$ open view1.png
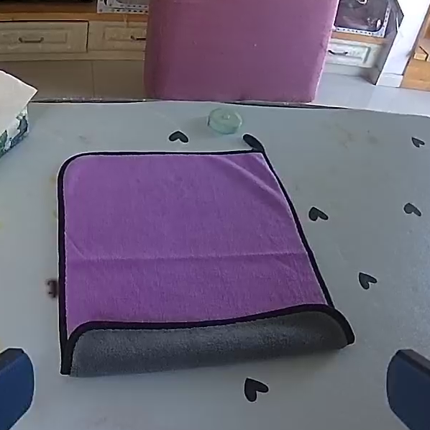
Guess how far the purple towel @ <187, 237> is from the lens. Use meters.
I'd say 0.620m.
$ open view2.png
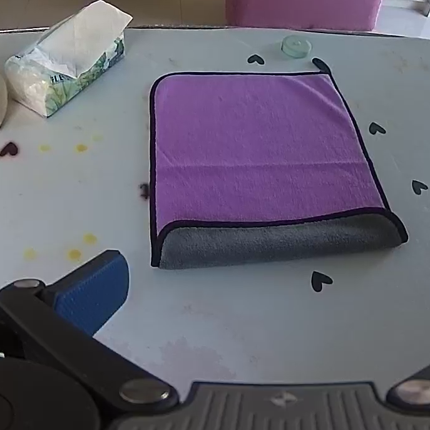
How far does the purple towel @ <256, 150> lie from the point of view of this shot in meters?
That's 0.613m.
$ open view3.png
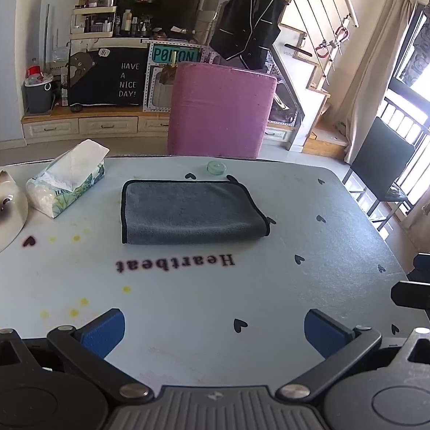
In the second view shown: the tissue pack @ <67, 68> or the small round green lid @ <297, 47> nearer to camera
Closer: the tissue pack
